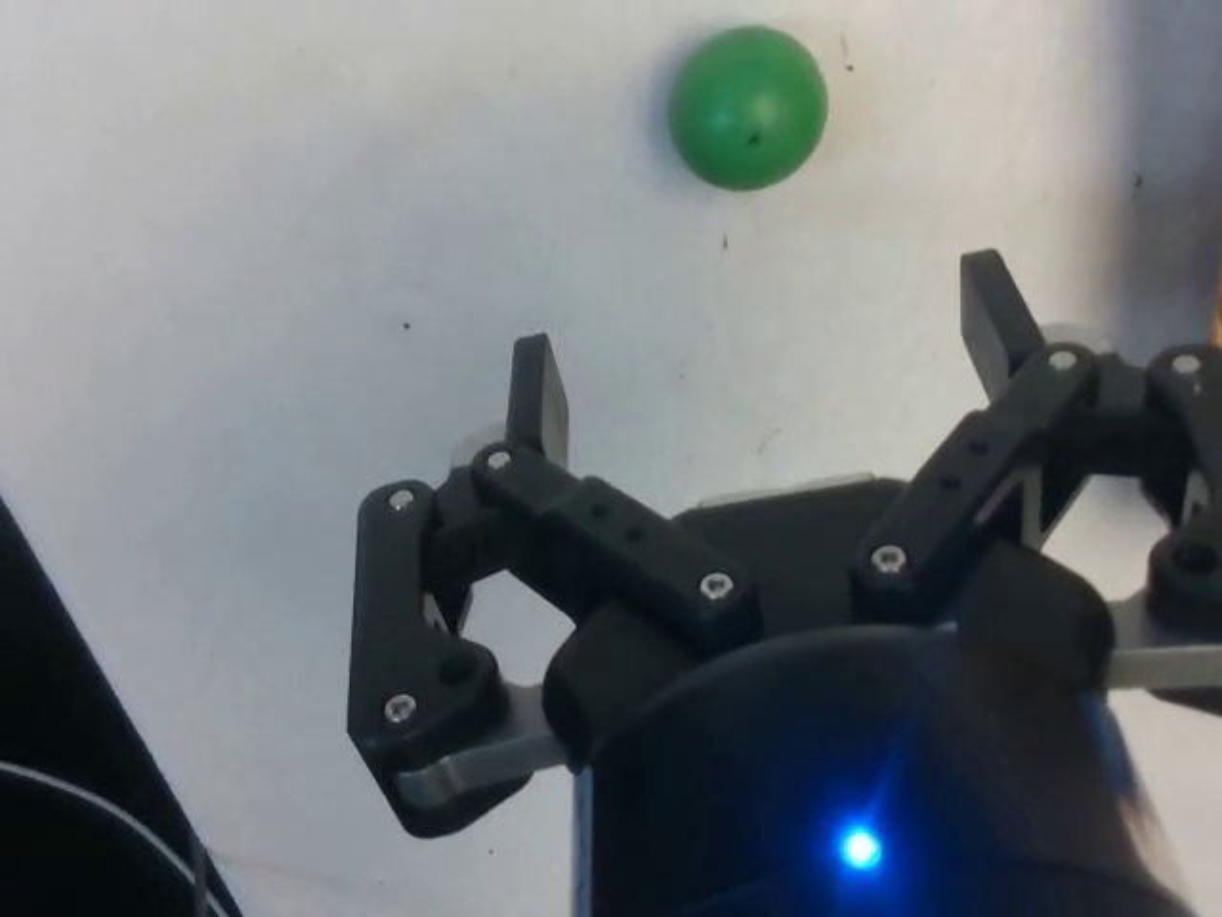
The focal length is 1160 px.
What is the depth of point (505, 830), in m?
0.601
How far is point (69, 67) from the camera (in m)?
0.352
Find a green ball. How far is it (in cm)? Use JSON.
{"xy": [749, 96], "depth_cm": 30.5}
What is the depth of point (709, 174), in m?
0.325
